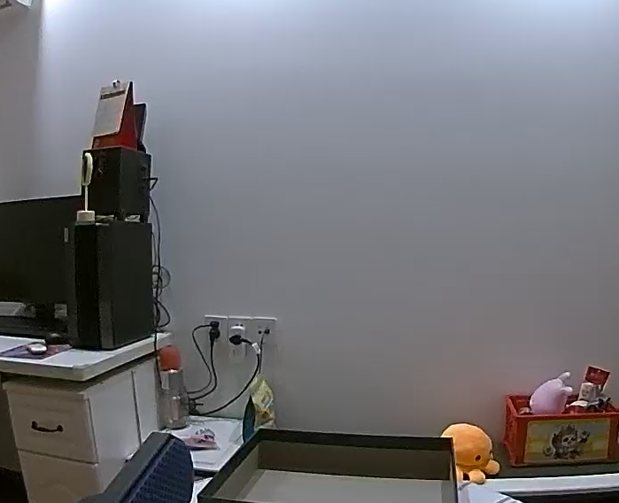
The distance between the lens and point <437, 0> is 5.3ft.
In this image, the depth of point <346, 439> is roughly 2.4ft.
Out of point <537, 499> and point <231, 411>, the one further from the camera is point <231, 411>.
